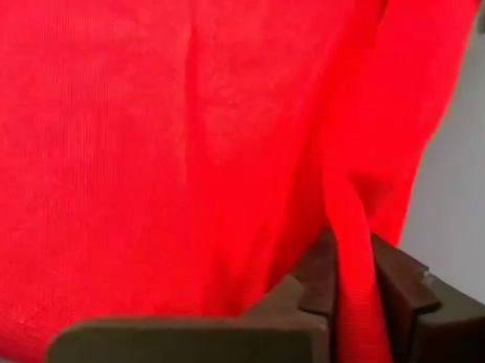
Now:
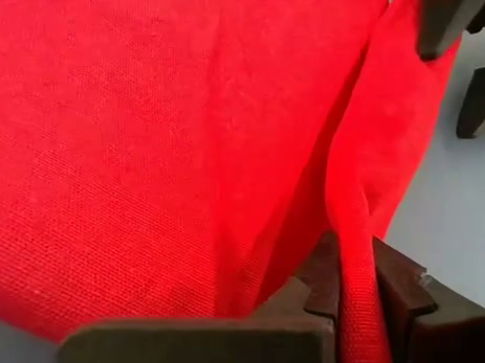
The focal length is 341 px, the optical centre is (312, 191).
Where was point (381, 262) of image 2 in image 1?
on the gripper
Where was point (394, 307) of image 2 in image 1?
on the gripper
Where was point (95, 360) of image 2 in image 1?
on the gripper
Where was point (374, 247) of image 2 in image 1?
on the gripper
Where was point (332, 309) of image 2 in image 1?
on the gripper
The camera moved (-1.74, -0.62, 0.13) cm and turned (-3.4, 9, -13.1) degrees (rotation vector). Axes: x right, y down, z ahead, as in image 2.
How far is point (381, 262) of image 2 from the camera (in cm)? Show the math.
In image 1: it moves with the camera, so can't triangulate
Estimated depth ≈ 8.0 cm
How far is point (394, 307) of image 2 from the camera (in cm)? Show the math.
In image 1: it moves with the camera, so can't triangulate
Estimated depth ≈ 6.5 cm
